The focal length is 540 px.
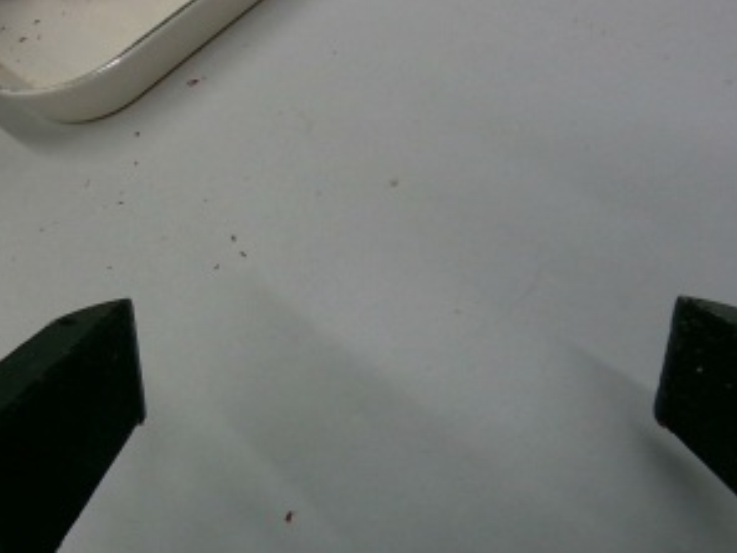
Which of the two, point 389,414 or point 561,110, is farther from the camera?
point 561,110

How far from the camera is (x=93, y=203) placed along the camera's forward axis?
0.497ft

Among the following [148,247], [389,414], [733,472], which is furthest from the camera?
[148,247]

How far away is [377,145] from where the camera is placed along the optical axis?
0.150 meters

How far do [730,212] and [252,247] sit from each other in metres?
0.114

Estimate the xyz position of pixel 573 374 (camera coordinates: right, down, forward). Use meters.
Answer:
(0.042, 0.020, 0.112)

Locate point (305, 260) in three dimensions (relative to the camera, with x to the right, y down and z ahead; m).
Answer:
(-0.016, -0.004, 0.134)

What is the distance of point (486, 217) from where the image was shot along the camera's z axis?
13.4cm

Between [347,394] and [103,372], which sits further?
[347,394]

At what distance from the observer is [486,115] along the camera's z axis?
0.150m

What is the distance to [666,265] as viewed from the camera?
0.122m

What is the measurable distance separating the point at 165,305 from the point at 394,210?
62mm

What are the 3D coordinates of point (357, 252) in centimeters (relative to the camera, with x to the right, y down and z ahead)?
(-0.3, -0.6, 13.3)

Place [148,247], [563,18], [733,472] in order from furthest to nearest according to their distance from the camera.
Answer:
1. [563,18]
2. [148,247]
3. [733,472]

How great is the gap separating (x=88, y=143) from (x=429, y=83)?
0.106 metres

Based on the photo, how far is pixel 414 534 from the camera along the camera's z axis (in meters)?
0.101

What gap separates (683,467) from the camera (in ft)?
0.333

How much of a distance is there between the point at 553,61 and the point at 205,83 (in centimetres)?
10.7

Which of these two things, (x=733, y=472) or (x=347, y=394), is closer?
(x=733, y=472)

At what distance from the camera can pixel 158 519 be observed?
4.20 inches

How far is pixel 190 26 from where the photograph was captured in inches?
6.57

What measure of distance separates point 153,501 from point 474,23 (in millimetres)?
160
